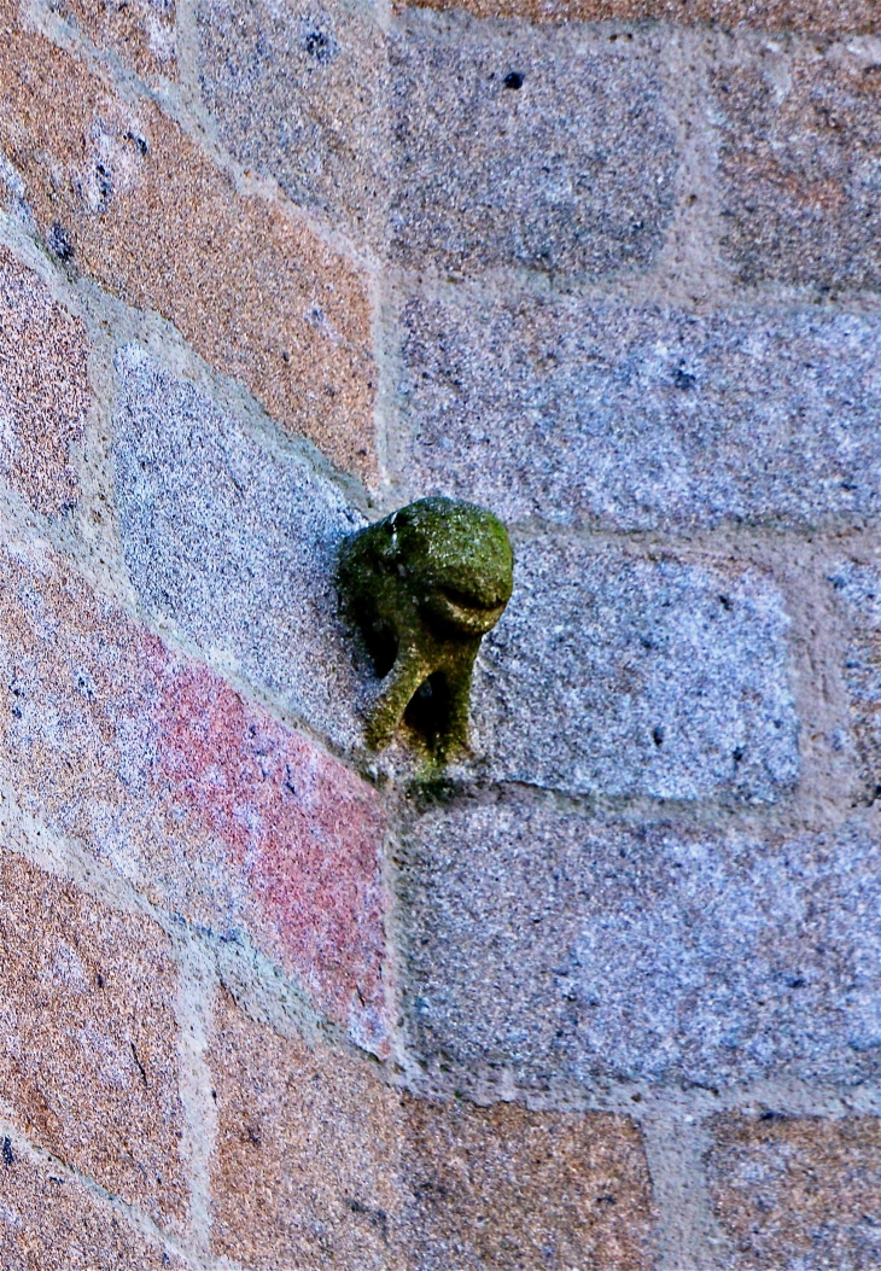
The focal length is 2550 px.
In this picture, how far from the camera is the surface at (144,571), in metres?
2.40 meters
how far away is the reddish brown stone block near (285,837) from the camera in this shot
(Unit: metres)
2.53 meters
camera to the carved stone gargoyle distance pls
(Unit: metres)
2.61 meters
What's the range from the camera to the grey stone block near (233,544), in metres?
2.55 meters
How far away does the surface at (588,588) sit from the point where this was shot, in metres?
2.78 meters
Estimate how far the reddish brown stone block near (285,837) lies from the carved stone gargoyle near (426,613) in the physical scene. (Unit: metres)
0.27 meters
